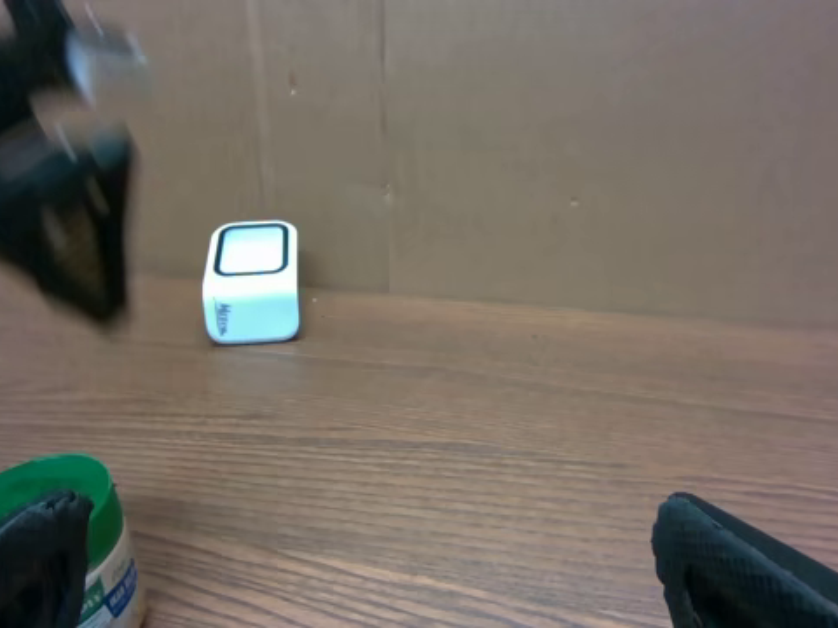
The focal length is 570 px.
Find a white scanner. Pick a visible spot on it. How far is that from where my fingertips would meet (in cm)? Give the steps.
Where the fingertips would meet: pixel (383, 519), depth ≈ 9.5 cm
White scanner: pixel (252, 299), depth ≈ 53.0 cm
Ahead = object depth − fingertip depth = 53.0 − 9.5 = 43.5 cm
Right of the fingertips ≈ -12.3 cm
Down from the fingertips ≈ -4.6 cm
Total distance = √(ahead² + right² + down²) = √(43.5² + (-12.3)² + (-4.6)²) = 45.4 cm
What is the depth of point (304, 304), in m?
0.638
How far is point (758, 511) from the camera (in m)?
0.341
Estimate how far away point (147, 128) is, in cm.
66.1
